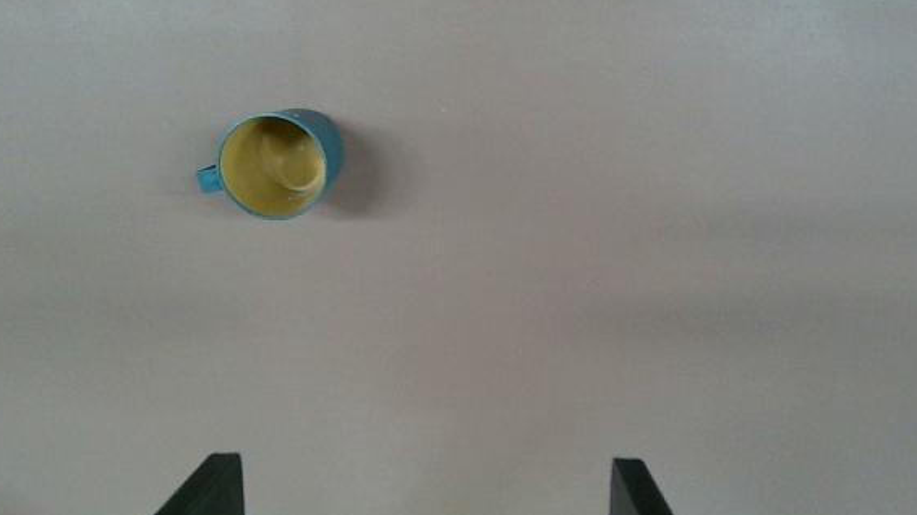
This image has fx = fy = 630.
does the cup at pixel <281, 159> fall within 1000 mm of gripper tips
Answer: yes
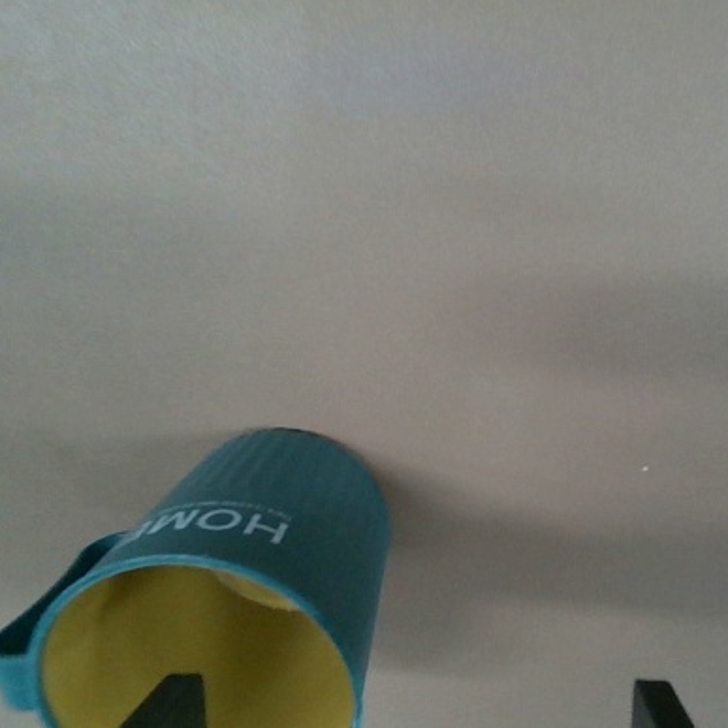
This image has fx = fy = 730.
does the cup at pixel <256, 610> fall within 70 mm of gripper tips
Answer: no
